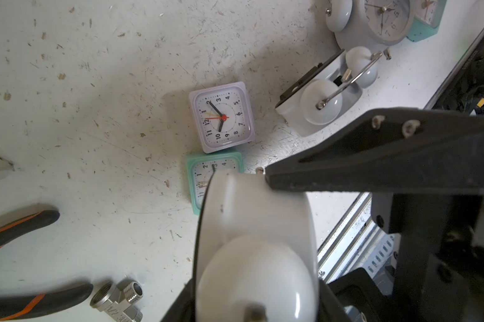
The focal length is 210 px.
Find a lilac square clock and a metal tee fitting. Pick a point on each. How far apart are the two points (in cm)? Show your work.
Lilac square clock: pixel (221, 117), depth ≈ 21.9 cm
Metal tee fitting: pixel (117, 301), depth ≈ 21.9 cm
Difference across the image ≈ 21.1 cm
Depth difference = 21.9 - 21.9 = 0.0 cm
Total distance = √(difference across the image² + depth difference²) = √(21.1² + 0.0²) = 21.1 cm
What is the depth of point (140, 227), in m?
0.233
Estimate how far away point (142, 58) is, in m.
0.209
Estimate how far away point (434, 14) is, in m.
0.287
